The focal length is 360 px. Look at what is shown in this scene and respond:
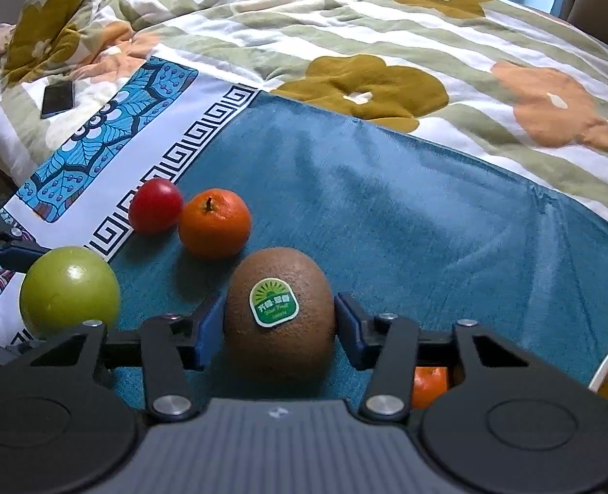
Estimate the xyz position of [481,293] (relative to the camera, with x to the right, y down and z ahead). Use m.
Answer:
(0.098, 0.027, 0.183)

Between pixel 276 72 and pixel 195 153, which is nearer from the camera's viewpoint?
pixel 195 153

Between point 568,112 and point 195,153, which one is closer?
point 195,153

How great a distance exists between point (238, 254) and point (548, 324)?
18.4cm

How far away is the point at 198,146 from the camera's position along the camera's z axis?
245mm

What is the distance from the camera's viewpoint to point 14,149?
21.39 inches

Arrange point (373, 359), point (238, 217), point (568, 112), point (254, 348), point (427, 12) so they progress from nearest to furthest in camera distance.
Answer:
1. point (373, 359)
2. point (254, 348)
3. point (238, 217)
4. point (568, 112)
5. point (427, 12)

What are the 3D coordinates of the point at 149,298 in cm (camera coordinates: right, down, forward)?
(-8.6, 3.0, 18.8)

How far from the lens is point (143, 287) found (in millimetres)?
192

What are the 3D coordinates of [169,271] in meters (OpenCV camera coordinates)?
(-0.076, 0.015, 0.197)

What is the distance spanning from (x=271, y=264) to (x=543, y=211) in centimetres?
19.0

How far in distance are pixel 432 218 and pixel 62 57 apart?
3.014ft

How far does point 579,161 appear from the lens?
484 mm

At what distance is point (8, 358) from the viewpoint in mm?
100

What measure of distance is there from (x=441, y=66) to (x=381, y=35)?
0.167m

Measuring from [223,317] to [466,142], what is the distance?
49.9cm

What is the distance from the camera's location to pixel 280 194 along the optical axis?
0.222m

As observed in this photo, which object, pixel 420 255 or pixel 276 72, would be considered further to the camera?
pixel 276 72

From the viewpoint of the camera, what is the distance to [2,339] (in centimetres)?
16.9

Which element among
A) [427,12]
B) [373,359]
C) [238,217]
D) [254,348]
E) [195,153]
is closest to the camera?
[373,359]

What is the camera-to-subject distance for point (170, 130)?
25.7cm

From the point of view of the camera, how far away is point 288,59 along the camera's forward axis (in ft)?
2.081
